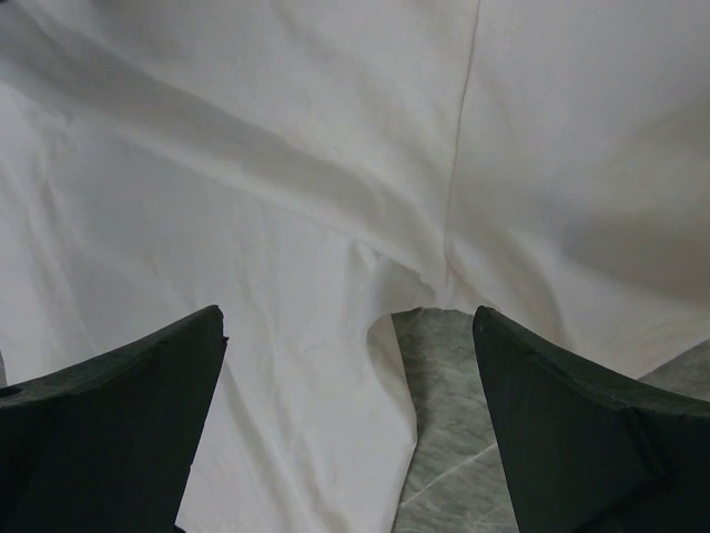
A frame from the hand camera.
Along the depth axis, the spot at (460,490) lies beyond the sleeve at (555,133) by 92 millimetres.
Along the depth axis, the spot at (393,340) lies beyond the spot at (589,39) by 83 millimetres.
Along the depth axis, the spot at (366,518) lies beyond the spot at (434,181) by 111 millimetres.
